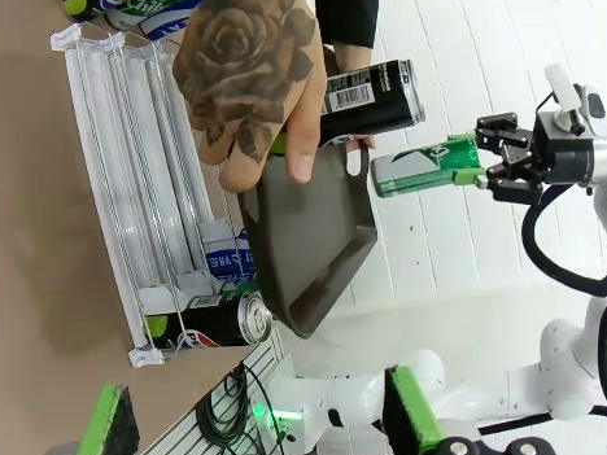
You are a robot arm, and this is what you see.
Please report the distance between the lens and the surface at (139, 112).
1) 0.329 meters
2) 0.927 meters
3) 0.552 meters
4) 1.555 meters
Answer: 3
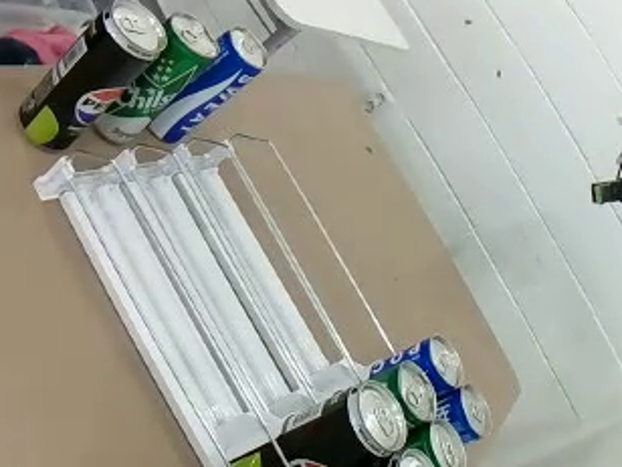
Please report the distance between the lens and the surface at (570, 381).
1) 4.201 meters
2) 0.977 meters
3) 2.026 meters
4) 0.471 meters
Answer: 3
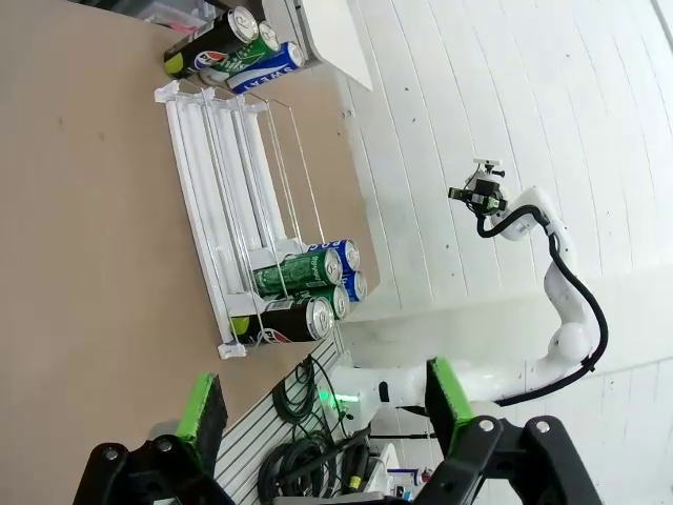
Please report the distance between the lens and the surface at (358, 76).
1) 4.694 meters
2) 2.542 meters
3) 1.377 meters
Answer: 3
